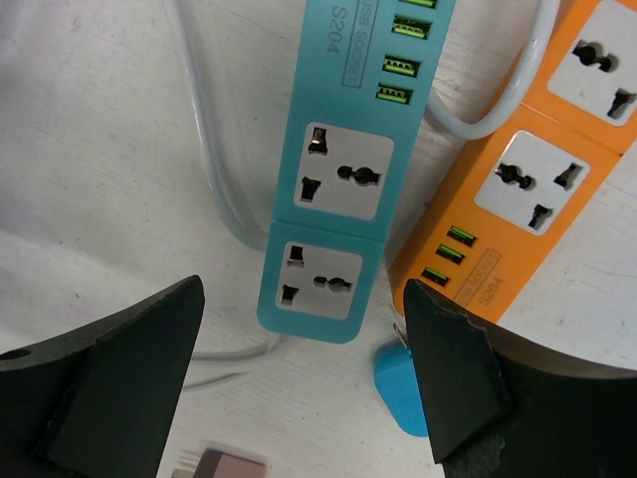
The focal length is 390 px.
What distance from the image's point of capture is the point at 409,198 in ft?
0.65

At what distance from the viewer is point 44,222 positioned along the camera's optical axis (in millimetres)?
227

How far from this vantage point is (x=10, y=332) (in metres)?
0.26

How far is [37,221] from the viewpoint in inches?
8.94

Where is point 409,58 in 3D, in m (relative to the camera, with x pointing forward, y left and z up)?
(0.134, -0.031, 0.065)

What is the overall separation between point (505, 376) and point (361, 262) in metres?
0.10

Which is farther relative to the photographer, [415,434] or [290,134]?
[415,434]

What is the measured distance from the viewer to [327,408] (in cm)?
24.5

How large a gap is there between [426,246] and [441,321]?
0.07 meters

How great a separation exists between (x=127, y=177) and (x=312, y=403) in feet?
0.57

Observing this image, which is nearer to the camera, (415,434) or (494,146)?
(494,146)

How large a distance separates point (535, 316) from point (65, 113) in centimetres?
27.4

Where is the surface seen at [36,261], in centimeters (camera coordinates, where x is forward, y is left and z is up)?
(23.6, 17.3, -1.0)

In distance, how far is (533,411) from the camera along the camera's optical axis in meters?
0.06

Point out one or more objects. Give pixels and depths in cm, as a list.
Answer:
- teal strip [337, 199]: 15.5 cm

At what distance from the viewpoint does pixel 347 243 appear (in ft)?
0.54

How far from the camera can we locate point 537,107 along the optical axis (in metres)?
0.15
